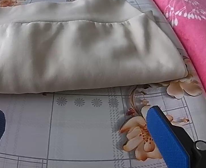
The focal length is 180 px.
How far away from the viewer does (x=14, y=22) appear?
27.8 cm

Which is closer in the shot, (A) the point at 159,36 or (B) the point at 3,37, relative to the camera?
(B) the point at 3,37

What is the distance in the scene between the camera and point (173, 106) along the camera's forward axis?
0.258 m

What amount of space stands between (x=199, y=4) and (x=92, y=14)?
41.3cm

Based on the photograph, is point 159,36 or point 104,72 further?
point 159,36

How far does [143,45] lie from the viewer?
0.998ft

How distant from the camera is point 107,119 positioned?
24.2 centimetres

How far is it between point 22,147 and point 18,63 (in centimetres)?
11.2

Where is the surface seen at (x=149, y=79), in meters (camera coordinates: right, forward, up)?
(0.072, 0.265, 0.006)

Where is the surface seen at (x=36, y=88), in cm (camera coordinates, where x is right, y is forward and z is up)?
(-8.8, 22.2, -0.7)

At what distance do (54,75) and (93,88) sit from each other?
0.228 ft

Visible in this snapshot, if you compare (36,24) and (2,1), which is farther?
(2,1)

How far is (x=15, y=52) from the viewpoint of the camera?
221 millimetres

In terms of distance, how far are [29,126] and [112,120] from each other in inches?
4.44

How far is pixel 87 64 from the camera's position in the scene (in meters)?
0.238

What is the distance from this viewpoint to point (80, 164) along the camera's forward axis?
0.196 m

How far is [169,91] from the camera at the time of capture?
27.5cm
